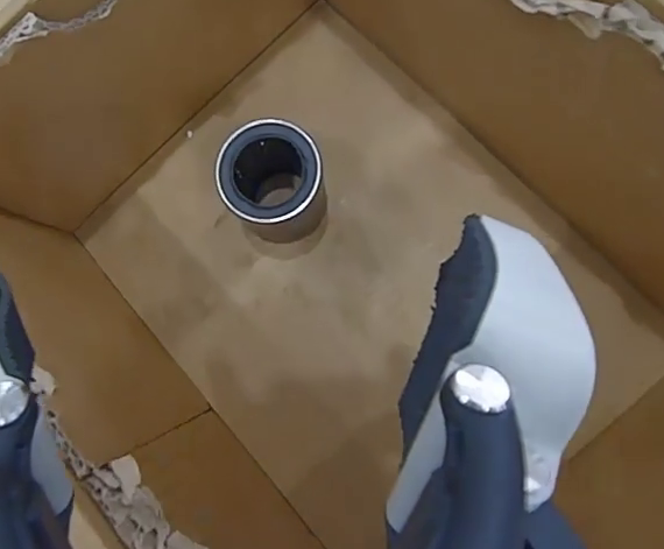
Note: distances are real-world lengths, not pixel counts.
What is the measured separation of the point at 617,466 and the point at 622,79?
6.85 inches

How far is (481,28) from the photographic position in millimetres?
238

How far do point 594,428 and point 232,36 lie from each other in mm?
288

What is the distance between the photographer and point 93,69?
23.5 cm

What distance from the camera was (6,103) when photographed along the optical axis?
8.27 inches

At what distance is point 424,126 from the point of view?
32.8 centimetres

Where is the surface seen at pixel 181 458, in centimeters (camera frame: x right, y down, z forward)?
(-6.7, 8.0, 23.8)

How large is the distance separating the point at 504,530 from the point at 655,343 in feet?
0.90

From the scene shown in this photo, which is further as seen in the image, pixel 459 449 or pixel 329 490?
pixel 329 490

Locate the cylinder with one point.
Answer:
(270, 189)

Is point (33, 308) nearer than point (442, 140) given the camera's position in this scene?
Yes

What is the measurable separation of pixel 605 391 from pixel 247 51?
0.899 feet

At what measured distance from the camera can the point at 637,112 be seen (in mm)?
204

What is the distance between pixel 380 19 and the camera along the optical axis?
0.30 m

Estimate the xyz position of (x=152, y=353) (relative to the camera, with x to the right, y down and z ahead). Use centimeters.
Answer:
(-10.2, 4.4, 29.9)

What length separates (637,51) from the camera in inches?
7.09

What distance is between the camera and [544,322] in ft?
0.31
